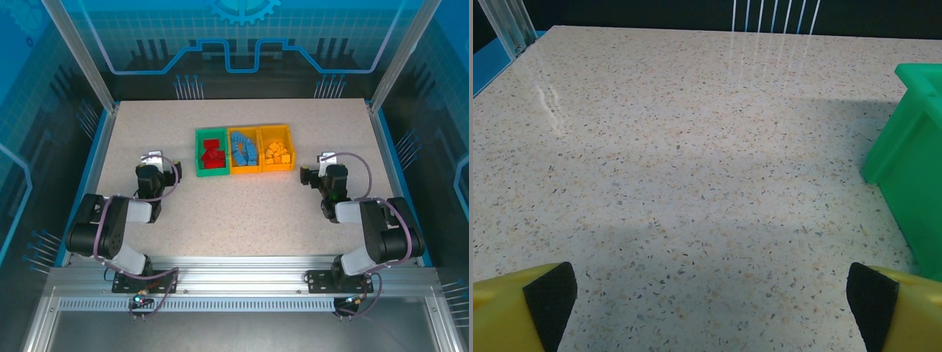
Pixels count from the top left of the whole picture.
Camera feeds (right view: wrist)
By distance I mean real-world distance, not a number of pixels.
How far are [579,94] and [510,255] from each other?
0.593 ft

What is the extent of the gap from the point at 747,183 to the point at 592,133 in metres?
0.15

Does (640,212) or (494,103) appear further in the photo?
(494,103)

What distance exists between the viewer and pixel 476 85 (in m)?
0.37

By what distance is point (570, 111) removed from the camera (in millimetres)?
280

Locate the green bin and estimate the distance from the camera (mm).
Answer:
(913, 162), 176 mm

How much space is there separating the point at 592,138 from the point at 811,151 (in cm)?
19.2

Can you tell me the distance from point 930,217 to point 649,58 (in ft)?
1.06

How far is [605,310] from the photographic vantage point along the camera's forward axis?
0.16 metres

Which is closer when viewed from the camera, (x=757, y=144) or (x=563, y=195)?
(x=563, y=195)

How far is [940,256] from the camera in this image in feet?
0.52

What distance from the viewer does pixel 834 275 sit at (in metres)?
0.17

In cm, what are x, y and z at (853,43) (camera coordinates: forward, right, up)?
(38.1, 19.7, 17.8)

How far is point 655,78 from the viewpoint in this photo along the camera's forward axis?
1.054 feet

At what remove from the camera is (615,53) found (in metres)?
0.36

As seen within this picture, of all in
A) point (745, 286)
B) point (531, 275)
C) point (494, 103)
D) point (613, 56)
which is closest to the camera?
point (531, 275)

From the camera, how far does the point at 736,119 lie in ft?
0.89

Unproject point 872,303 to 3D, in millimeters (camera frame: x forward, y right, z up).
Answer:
(80, 47, -36)
